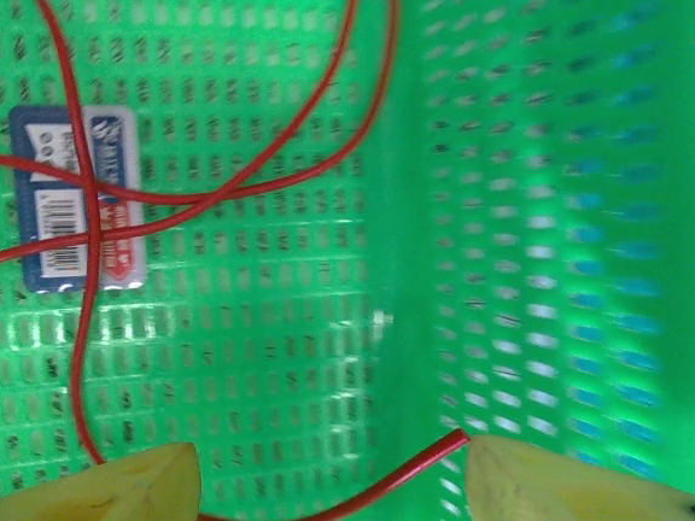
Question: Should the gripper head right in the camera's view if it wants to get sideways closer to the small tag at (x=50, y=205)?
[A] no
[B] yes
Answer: [A] no

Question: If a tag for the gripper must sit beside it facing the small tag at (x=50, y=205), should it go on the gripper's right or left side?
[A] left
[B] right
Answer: [A] left

